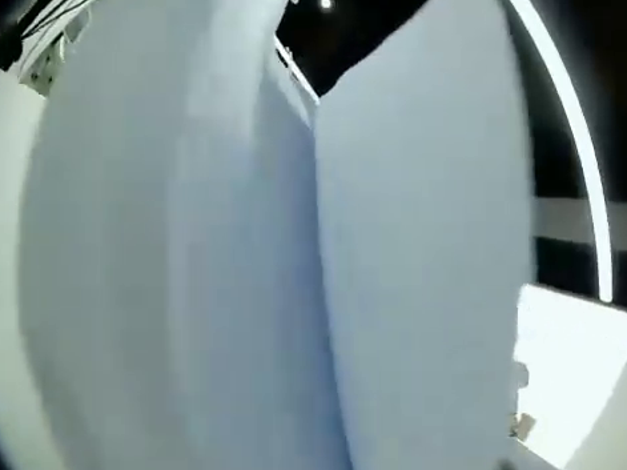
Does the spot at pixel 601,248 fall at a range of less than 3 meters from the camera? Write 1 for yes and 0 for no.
1
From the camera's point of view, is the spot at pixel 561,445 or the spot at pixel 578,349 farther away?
the spot at pixel 578,349
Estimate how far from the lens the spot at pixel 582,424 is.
1.05 meters
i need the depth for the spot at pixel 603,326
1.48 meters
